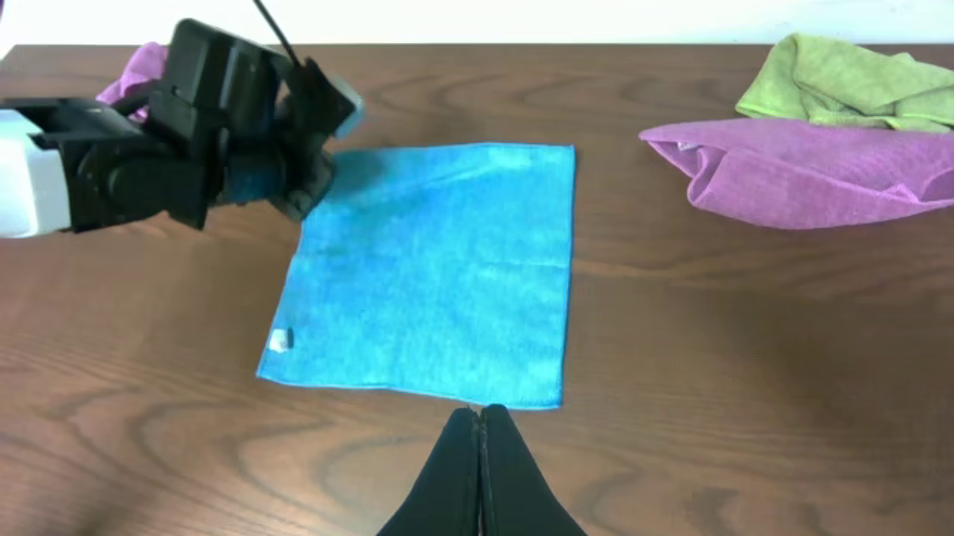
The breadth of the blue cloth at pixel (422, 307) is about 30.5 centimetres.
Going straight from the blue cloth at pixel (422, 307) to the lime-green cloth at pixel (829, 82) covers 48.5 centimetres.
